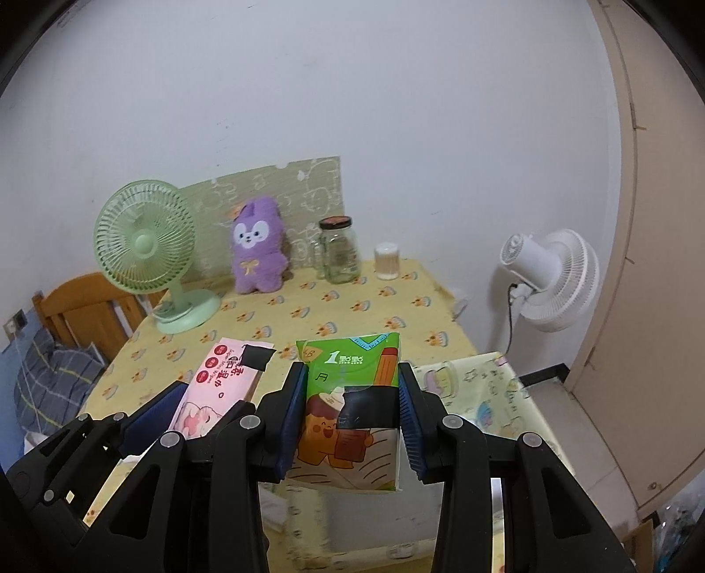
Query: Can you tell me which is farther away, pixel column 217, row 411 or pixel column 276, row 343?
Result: pixel column 276, row 343
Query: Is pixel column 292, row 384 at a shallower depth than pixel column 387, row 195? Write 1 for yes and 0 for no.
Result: 1
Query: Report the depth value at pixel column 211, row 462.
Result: 0.061 m
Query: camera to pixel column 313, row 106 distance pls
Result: 0.513 m
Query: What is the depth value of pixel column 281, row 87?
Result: 0.480 m
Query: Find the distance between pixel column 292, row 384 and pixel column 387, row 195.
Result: 0.625 m
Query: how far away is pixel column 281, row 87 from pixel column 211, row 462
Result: 0.704 m
